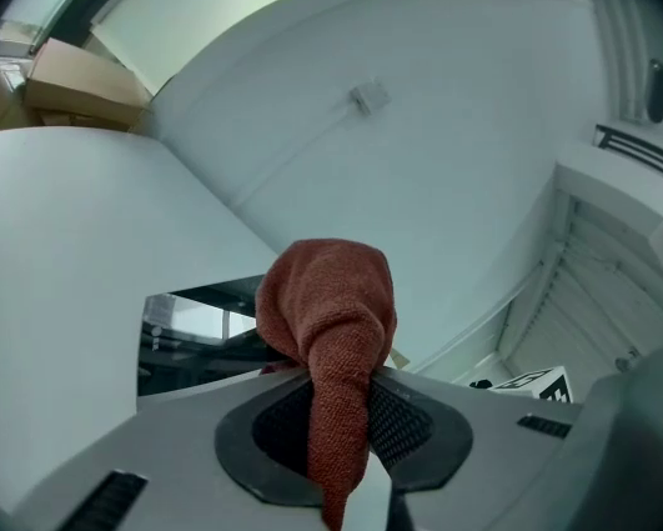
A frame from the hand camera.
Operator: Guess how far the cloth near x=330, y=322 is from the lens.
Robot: Maybe 8.7 centimetres.
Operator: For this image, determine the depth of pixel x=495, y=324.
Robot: 251.7 centimetres, roughly.
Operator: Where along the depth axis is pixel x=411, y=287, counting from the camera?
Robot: Approximately 88.5 centimetres.
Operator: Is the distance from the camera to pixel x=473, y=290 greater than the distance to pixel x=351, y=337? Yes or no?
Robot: Yes.
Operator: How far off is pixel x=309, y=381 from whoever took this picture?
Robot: Somewhere near 8.2 centimetres.
